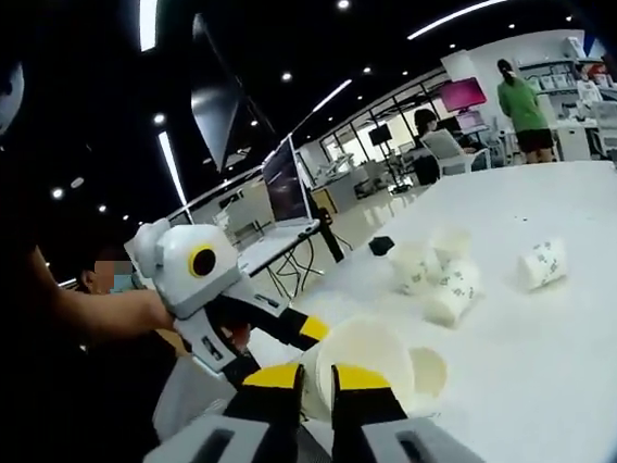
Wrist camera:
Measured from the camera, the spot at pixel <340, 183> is 198.9 inches away.
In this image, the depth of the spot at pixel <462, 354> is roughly 8.3 inches.
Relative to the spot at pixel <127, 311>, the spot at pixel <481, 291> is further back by 2.8 inches.
